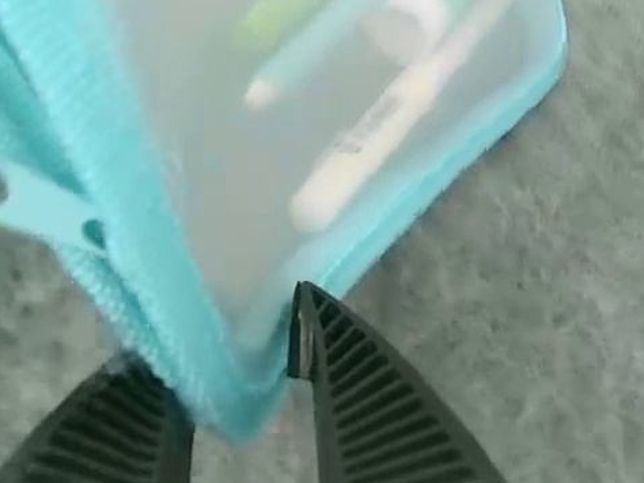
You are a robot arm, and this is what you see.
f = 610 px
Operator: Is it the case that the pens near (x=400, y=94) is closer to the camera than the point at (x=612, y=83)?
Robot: Yep
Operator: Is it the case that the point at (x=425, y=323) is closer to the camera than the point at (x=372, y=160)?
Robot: Nope
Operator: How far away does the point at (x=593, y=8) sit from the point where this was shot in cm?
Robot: 23.4 cm
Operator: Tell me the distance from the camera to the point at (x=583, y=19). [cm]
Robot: 23.3 cm
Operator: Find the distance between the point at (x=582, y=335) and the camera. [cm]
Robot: 22.7 cm
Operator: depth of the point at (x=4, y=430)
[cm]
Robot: 18.2 cm
